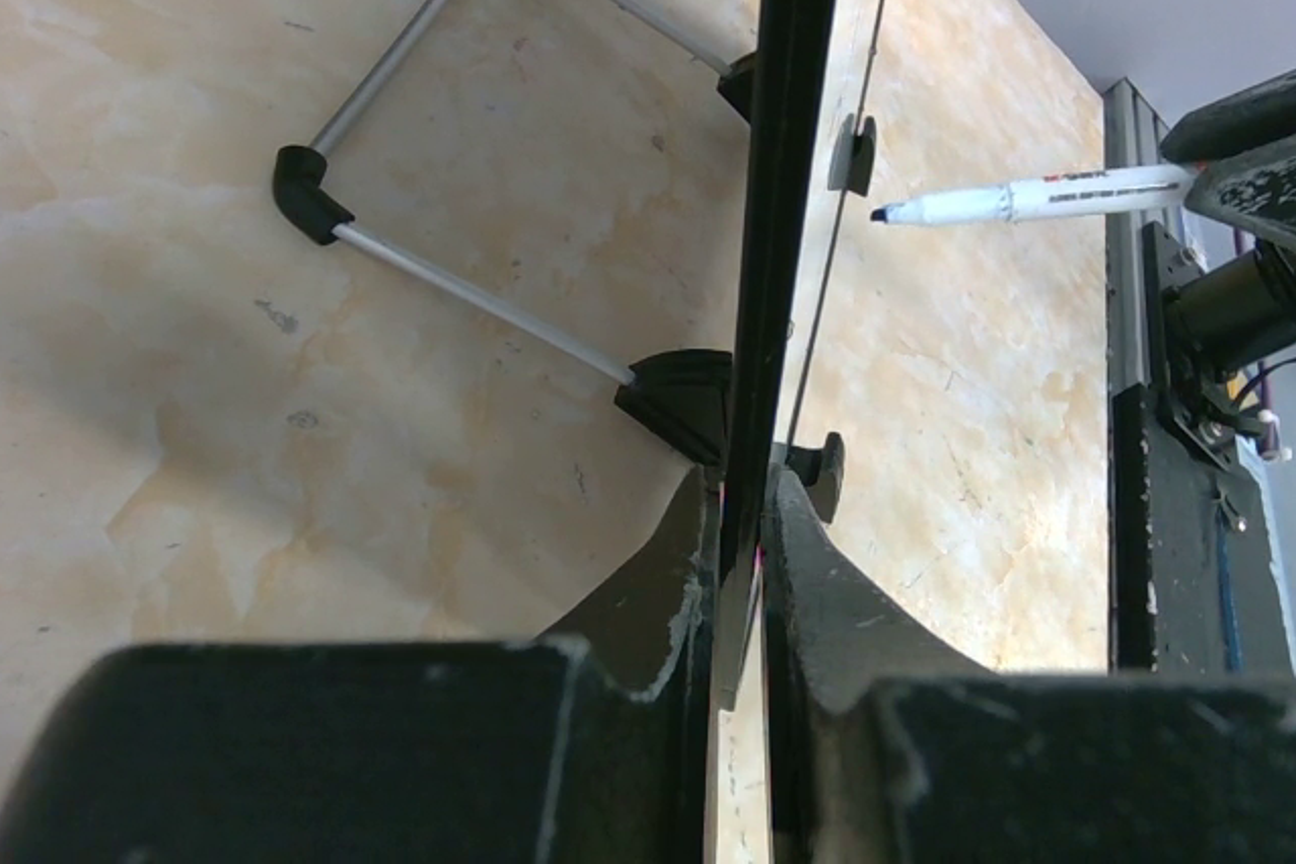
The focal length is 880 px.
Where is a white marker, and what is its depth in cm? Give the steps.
Pixel: (1124, 189)
Opposite edges: (872, 215), (1191, 182)
Apparent size = √((1191 − 872)² + (215 − 182)²) = 321 px
Actual size ≈ 7.4 cm
Distance from the camera = focal length × actual size / apparent size = 880 × 7.4 / 321 = 20.3 cm
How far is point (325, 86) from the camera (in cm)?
23.6
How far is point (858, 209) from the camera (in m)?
0.383
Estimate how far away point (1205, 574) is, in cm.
42.9
